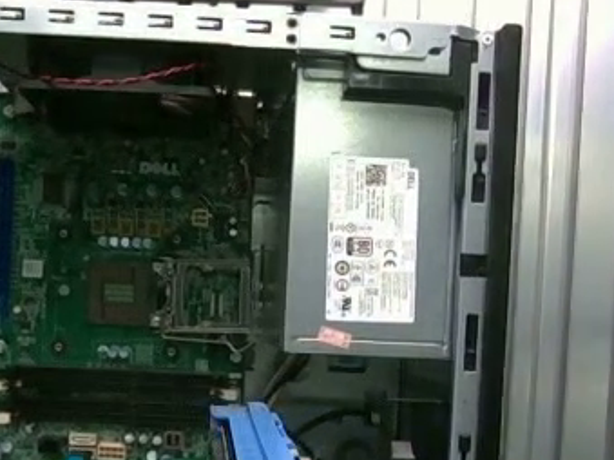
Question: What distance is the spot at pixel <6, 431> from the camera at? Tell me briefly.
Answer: From where the picture was taken, the spot at pixel <6, 431> is about 44 centimetres away.

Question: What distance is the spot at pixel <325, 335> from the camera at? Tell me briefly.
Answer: From where the picture was taken, the spot at pixel <325, 335> is about 34 centimetres away.

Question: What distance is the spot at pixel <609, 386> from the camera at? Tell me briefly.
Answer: From where the picture was taken, the spot at pixel <609, 386> is about 52 centimetres away.

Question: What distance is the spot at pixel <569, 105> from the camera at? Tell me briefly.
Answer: From where the picture was taken, the spot at pixel <569, 105> is about 54 centimetres away.

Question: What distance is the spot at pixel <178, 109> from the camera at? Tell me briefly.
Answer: From where the picture was taken, the spot at pixel <178, 109> is about 38 centimetres away.

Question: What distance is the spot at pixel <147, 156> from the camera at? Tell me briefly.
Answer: From where the picture was taken, the spot at pixel <147, 156> is about 47 centimetres away.

